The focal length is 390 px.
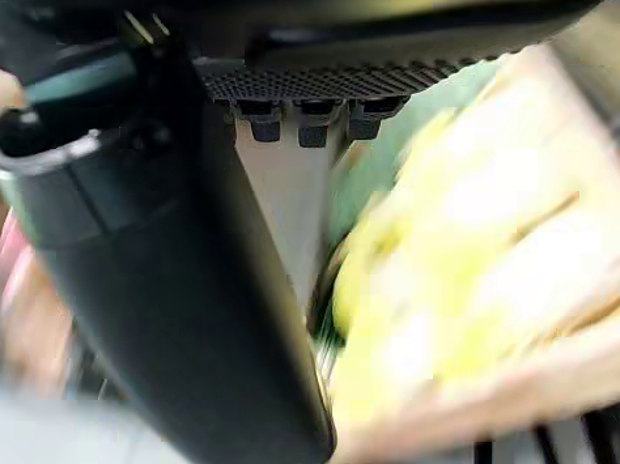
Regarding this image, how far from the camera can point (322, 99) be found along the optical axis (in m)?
0.102

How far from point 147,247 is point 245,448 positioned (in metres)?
0.051

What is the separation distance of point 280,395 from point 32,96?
62mm

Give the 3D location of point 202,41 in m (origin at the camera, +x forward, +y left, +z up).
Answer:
(0.055, 0.015, 0.027)

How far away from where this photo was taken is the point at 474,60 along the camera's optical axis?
6.5 centimetres

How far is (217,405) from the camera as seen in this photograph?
7.1 centimetres

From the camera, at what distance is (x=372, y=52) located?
61mm

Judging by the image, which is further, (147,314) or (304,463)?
(304,463)

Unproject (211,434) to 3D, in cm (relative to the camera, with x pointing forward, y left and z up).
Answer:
(7.5, 1.9, -3.9)

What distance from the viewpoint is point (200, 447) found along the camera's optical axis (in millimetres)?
78

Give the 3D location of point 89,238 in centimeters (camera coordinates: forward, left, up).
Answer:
(5.0, 2.9, -0.1)

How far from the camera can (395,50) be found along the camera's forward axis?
2.38 inches

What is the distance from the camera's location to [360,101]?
0.107 meters

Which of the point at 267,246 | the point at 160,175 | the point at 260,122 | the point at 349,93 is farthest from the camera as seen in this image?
the point at 260,122

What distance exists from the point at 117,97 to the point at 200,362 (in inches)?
1.67

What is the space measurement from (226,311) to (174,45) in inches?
1.53

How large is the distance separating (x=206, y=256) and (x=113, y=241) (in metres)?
0.012

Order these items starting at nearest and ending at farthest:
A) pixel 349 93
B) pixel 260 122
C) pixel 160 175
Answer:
pixel 160 175, pixel 349 93, pixel 260 122

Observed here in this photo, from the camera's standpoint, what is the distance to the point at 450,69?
0.071m

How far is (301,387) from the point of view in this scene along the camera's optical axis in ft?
0.251

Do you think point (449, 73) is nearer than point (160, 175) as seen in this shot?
No

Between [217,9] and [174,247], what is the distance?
0.031 meters

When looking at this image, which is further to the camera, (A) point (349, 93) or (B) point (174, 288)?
(A) point (349, 93)
